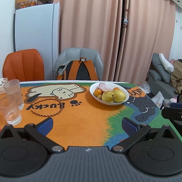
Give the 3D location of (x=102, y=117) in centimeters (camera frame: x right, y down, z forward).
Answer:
(4.8, 11.0, 41.9)

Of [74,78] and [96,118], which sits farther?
[74,78]

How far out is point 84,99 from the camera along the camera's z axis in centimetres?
51.7

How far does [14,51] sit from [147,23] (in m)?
2.25

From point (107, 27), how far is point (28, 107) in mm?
1648

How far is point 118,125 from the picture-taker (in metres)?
0.39

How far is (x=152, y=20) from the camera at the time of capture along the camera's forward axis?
1.45 metres

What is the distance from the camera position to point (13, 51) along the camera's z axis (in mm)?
939

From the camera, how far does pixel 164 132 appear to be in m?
0.08

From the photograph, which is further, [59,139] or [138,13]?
[138,13]

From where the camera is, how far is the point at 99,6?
124.9 cm

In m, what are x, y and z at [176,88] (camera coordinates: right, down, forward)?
(1.714, -0.066, 1.573)

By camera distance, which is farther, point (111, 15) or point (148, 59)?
point (148, 59)

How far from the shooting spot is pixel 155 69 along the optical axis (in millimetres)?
1952

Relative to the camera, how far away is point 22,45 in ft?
3.13

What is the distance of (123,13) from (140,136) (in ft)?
6.41

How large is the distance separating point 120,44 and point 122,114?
1.57 m
